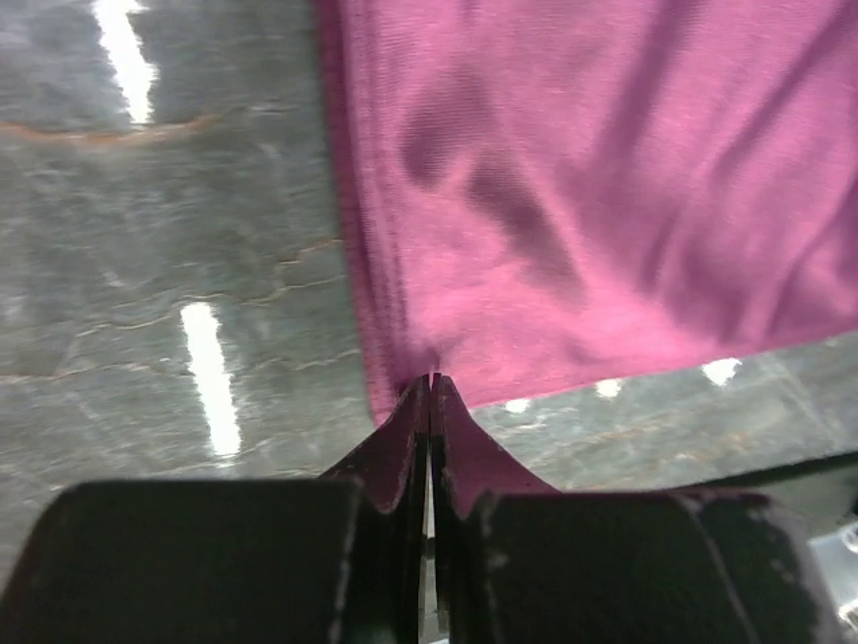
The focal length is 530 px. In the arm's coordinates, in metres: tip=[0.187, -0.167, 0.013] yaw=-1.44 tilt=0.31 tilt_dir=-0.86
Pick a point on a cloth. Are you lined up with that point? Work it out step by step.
Cloth: pixel (594, 191)
Where the gripper would land: (424, 373)
Error right in the image ≈ 0.043 m
Error up in the image ≈ 0.053 m
Image right, in the arm's axes = (cos(yaw), sin(yaw)) = (cos(-1.44), sin(-1.44)) = (0.130, -0.991)
Image up, in the arm's axes = (-sin(yaw), cos(yaw)) = (0.991, 0.130)
Move = error right × image right + error up × image up = 0.043 × (0.130, -0.991) + 0.053 × (0.991, 0.130) = (0.058, -0.036) m
Goal = tip + move = (0.187, -0.167) + (0.058, -0.036) = (0.245, -0.203) m
Distance to move = √(0.058² + (-0.036)²) = 0.068 m
Lined up (within 0.02 m)? 0.068 ≥ 0.02, so no
